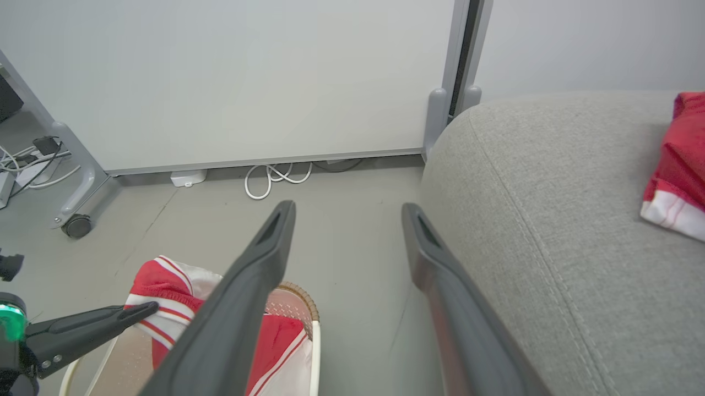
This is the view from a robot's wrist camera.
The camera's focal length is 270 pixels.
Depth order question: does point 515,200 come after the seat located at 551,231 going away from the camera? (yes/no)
Yes.
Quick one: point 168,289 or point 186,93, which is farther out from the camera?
Point 186,93.
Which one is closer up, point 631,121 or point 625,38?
Point 631,121.
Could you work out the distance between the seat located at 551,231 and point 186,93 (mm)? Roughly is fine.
Around 723 mm.
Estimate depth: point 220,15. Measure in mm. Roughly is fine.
Around 509 mm.
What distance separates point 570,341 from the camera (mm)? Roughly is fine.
Around 151 mm.
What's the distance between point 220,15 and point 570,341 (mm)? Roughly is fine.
Around 679 mm.
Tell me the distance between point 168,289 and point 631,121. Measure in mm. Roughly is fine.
Around 486 mm.
